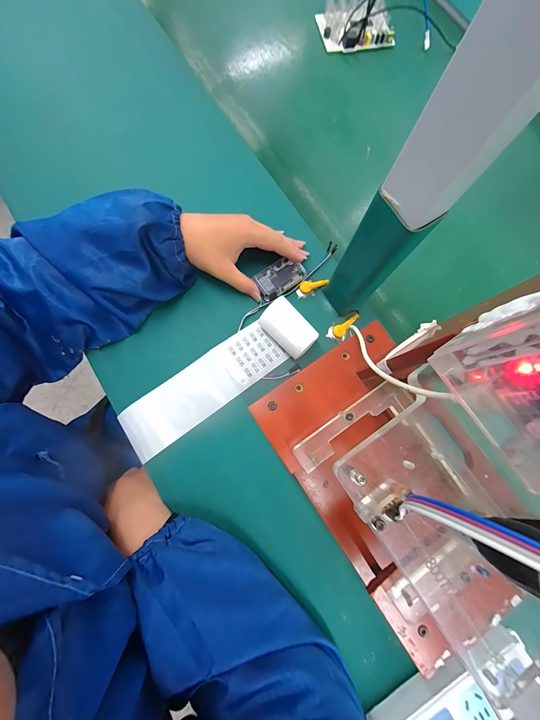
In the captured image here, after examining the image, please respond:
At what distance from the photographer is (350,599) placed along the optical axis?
0.999 feet

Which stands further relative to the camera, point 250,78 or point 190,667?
point 250,78

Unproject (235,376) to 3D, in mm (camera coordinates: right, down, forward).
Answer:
(-43, 21, 340)

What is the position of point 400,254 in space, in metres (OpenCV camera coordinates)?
(0.111, -0.090, 0.232)

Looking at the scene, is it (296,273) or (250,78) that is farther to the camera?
(250,78)

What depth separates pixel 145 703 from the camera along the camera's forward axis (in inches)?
8.65

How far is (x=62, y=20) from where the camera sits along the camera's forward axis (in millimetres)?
601

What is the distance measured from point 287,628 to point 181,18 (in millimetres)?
1231

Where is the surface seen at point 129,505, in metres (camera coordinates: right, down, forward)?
(-0.154, 0.160, 0.301)

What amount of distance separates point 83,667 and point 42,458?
0.171 meters

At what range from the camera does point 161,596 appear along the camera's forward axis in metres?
0.228

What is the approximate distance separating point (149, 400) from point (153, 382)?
0.074 ft

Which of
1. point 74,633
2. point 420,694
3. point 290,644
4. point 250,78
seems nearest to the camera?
point 74,633

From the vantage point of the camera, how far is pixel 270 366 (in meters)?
0.345

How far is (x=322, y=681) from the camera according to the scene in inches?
8.83

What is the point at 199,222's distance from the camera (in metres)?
0.317

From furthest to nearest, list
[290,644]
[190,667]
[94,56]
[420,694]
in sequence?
[94,56] > [420,694] > [290,644] > [190,667]

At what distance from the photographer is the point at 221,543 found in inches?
10.67

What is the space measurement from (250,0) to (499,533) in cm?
113.4

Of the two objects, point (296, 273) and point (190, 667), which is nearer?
point (190, 667)

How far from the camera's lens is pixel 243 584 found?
0.250m

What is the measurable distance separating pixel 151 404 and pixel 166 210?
21.9 centimetres

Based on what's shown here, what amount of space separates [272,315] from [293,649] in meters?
0.313
